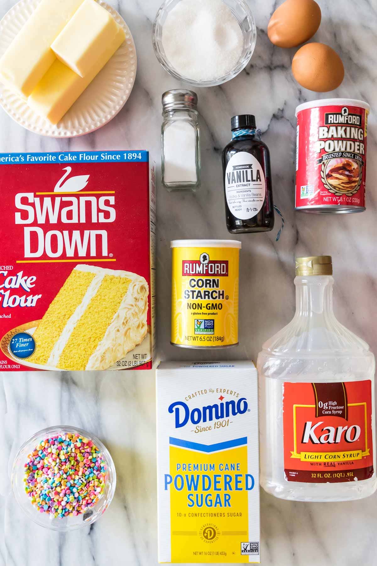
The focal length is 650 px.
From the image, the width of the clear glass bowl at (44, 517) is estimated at 10 cm.
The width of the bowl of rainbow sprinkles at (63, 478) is 10 cm.
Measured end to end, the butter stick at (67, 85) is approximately 11 cm.
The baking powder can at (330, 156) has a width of 6 cm.
